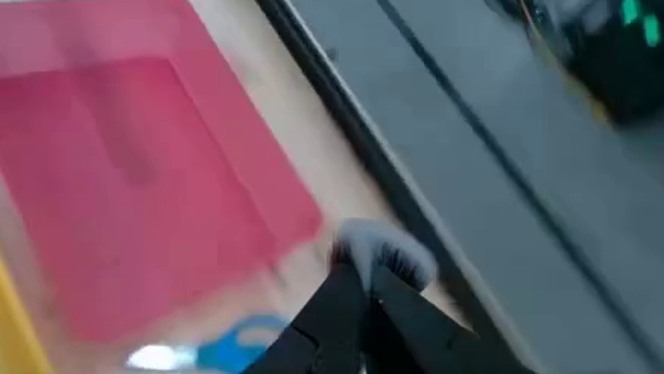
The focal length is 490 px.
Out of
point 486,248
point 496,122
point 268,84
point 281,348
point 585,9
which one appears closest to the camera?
point 281,348

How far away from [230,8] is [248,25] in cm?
2.9

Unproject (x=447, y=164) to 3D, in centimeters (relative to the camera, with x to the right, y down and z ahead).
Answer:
(45.3, -8.6, 196.5)

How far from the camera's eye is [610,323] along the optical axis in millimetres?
1864

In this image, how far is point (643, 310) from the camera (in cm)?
197.7

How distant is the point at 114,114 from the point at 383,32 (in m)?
2.008

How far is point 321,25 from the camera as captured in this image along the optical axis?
2139 mm

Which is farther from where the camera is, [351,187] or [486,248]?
[486,248]

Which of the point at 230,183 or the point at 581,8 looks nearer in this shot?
the point at 230,183

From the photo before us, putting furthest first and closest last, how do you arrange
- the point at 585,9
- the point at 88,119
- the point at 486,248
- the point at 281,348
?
the point at 585,9, the point at 486,248, the point at 88,119, the point at 281,348

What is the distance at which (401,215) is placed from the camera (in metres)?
0.492

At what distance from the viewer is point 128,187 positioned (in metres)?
0.392

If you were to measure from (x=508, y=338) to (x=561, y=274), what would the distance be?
5.289ft

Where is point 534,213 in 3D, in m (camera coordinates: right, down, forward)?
(0.812, 0.108, 2.010)

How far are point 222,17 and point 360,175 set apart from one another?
0.230 metres

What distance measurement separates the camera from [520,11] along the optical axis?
281.1 centimetres

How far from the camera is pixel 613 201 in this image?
89.50 inches

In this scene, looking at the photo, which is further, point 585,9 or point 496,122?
point 585,9

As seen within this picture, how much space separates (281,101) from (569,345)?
162.1 cm

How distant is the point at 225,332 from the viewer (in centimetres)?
36.6

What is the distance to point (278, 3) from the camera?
565 mm

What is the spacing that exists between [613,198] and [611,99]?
0.593 metres

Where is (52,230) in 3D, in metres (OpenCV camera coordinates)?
(-0.204, 0.032, 0.350)
